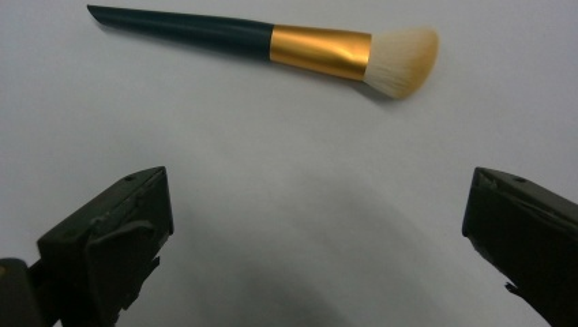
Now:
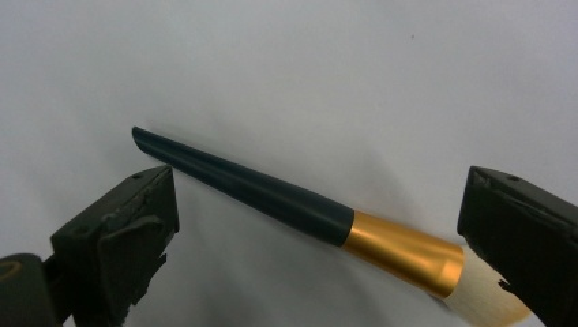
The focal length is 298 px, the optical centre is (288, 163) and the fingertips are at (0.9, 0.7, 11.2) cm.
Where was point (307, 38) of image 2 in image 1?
out of view
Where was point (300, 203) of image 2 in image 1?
[228, 26]
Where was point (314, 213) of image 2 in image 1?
[240, 29]
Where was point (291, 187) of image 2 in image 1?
[219, 18]
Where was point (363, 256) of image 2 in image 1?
[287, 60]
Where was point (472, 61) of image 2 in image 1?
out of view
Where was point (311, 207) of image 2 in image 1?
[237, 26]
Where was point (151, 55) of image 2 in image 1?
out of view
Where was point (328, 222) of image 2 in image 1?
[251, 33]
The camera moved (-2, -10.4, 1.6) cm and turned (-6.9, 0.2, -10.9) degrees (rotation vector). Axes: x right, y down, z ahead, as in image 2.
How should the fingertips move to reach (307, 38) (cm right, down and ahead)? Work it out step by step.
Match in image 1: out of view, so can't triangulate
Depth ≈ 13.4 cm
Right of the camera = (x - centre x) * depth / focal length = (307 - 288) * 13.4 / 298 = 0.9 cm
Down from the camera = (y - centre y) * depth / focal length = (38 - 163) * 13.4 / 298 = -5.6 cm
Offset = (right, down, depth) - fingertips = (0.9, -5.6, 13.4) - (0.9, 0.7, 11.2) = (0.0, -6.3, 2.2) cm
Between the fingers? no
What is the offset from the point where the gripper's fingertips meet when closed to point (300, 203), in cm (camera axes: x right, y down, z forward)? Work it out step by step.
Match in image 1: (228, 26)
Lens distortion: small
With the camera's turn undone = (228, 26) rotated by (6.9, -0.2, 10.9) degrees = (255, -30)
Shift in y = -30 - 203 = -233 px
Pixels from centre = -30 - 163 = -193 px
Depth = (focal length * move down - pixels from centre * move ahead) / shift = (298 * (-10.4) - (-193) * 1.6) / (-233) = (-3099.2 - (-308.8)) / (-233) = -2790.4 / (-233) = 12.0 cm
Right of the camera = (x - centre x) * depth / focal length = (300 - 288) * 12.0 / 298 = 0.5 cm
Down from the camera = (y - centre y) * depth / focal length = (203 - 163) * 12.0 / 298 = 1.6 cm
Offset = (right, down, depth) - fingertips = (0.5, 1.6, 12.0) - (0.9, 0.7, 11.2) = (-0.4, 0.9, 0.8) cm
Between the fingers? maybe
